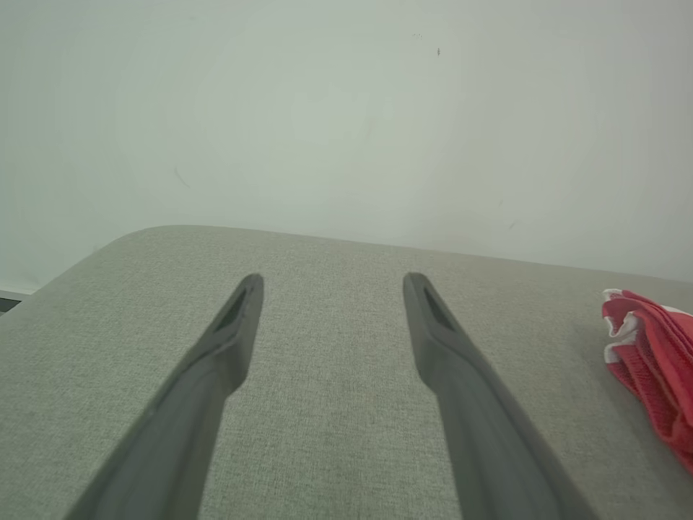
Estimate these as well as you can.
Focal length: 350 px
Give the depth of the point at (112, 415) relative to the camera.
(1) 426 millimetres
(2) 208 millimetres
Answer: (2) 208 millimetres
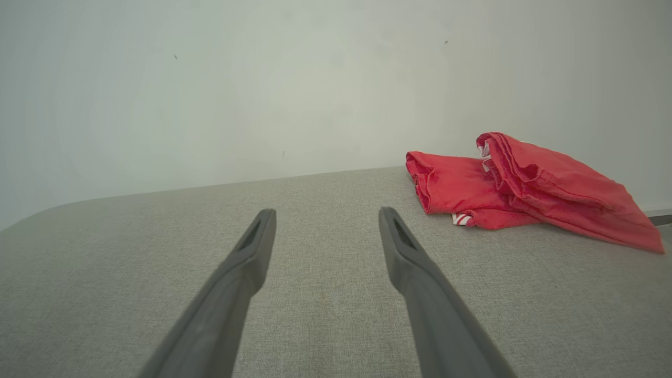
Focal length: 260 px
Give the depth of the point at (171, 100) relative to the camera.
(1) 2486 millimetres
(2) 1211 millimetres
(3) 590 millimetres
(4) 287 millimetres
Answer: (3) 590 millimetres
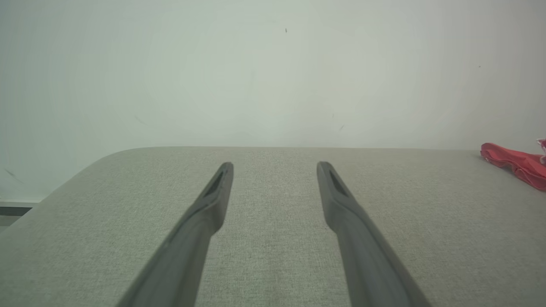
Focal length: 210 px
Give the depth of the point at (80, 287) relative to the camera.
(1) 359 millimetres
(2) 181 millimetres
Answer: (2) 181 millimetres
